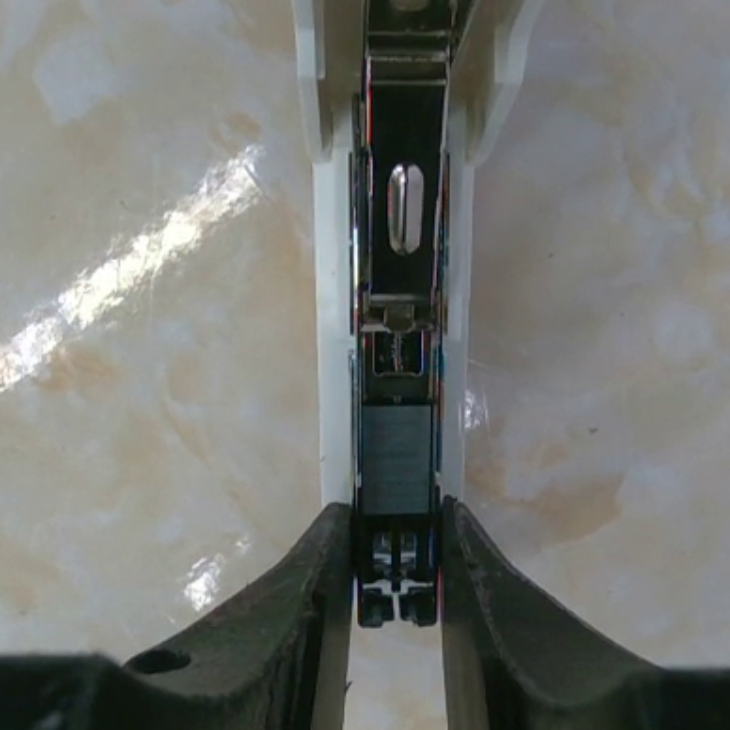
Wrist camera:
1. Estimate the straight-line distance from the gripper tips to the white stapler at pixel (x=396, y=241).
A) 4 inches
B) 7 inches
C) 2 inches
C) 2 inches
